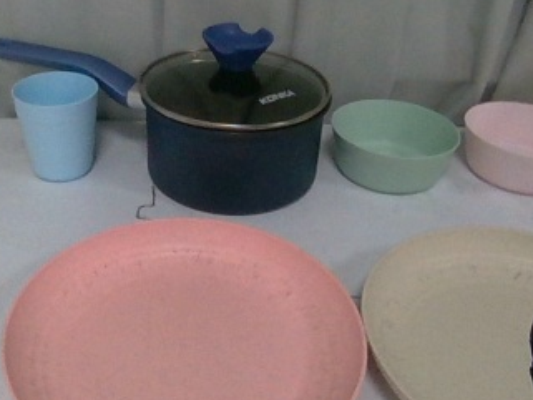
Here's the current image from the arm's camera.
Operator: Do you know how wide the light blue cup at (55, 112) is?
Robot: 64 mm
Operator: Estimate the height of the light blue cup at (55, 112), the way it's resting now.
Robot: 87 mm
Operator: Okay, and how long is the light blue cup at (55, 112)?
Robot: 101 mm
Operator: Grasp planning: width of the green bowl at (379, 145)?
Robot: 110 mm
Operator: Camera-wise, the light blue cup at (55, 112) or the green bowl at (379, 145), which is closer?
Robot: The light blue cup
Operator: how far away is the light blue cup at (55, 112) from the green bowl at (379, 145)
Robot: 324 mm
